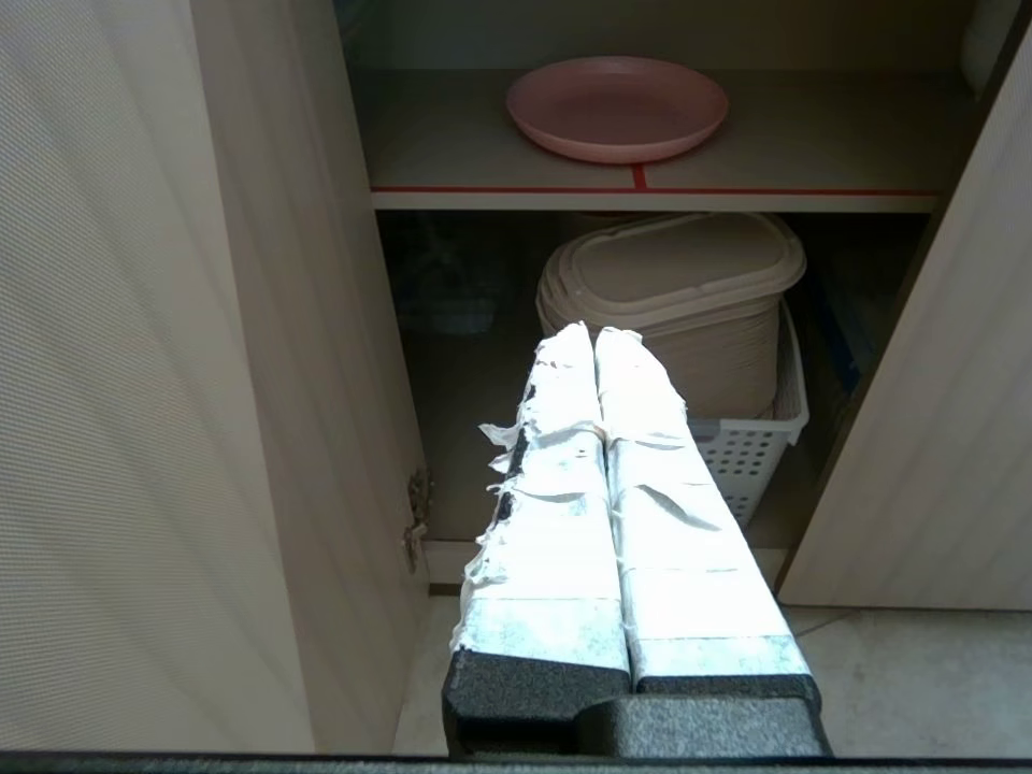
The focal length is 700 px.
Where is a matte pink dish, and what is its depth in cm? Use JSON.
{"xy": [606, 109], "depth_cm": 64.6}
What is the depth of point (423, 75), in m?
0.72
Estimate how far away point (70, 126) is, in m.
0.22
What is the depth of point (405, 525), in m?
0.68
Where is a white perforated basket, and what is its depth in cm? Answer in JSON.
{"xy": [741, 444], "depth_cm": 68.6}
